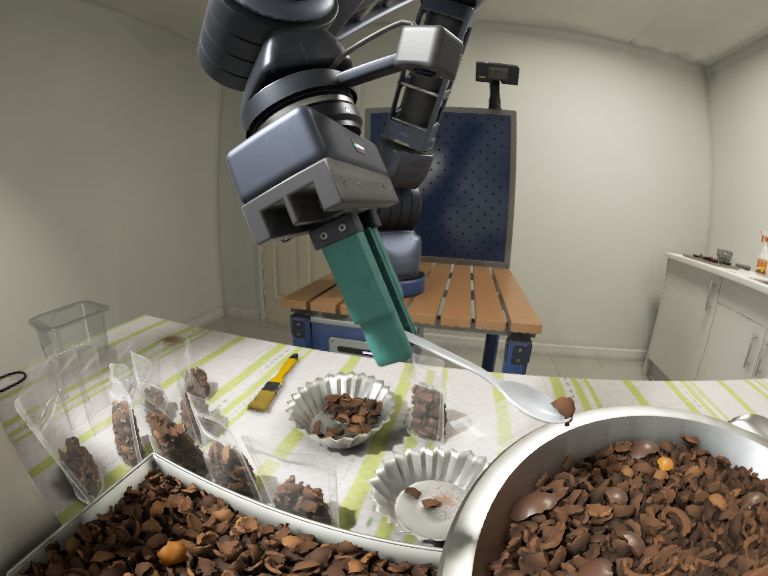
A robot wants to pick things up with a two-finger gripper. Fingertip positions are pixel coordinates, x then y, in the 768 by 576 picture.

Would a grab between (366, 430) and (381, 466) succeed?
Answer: No

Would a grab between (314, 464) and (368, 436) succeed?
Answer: No

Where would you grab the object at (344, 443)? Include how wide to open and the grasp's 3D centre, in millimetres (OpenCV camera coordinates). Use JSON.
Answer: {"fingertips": [[335, 436], [354, 466]], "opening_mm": 61, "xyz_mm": [-48, 195, 372]}

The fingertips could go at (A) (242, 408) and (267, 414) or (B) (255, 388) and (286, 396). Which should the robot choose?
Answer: B

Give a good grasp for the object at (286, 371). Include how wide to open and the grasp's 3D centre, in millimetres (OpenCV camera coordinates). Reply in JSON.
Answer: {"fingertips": [[264, 380], [291, 383]], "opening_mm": 48, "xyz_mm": [-177, 157, 532]}

